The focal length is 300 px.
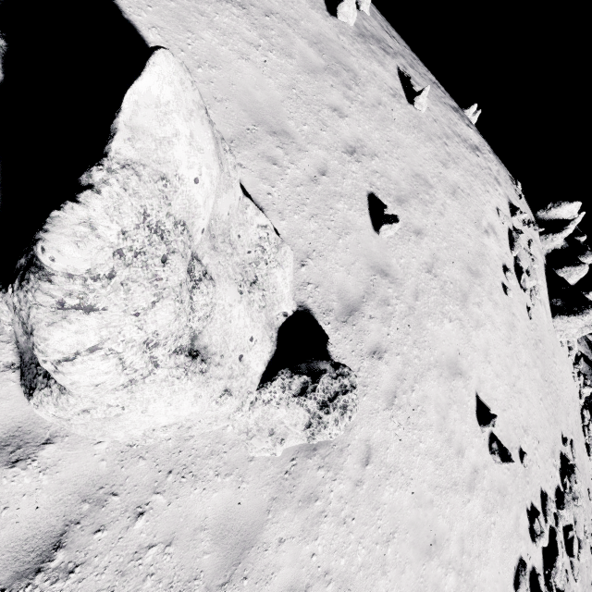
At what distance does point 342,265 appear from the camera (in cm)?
649

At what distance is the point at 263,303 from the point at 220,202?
166 centimetres

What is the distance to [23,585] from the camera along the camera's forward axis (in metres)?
2.73

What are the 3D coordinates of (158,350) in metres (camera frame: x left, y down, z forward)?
(1.28, 0.51, 2.77)

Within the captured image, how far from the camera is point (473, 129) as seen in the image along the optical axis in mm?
16531

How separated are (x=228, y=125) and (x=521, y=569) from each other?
46.2 ft

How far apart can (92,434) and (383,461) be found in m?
5.16

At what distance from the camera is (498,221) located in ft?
47.7

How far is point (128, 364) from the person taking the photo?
2482mm

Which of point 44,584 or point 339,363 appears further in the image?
point 339,363

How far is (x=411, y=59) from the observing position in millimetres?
13266

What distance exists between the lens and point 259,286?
446 cm

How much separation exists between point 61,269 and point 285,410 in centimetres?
333

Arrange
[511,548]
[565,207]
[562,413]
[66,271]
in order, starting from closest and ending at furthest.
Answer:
[66,271], [511,548], [562,413], [565,207]

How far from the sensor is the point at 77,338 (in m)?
2.05

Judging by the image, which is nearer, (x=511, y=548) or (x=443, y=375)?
(x=443, y=375)

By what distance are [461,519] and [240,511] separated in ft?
20.8

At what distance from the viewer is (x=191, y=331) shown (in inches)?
127

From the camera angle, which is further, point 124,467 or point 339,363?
point 339,363

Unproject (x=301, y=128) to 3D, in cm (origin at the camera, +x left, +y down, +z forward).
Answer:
(-11, -377, 664)

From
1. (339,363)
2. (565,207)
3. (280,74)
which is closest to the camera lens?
(339,363)

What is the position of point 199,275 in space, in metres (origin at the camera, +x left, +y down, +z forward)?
(1.01, -0.22, 3.10)

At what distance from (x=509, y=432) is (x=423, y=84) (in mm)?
14067
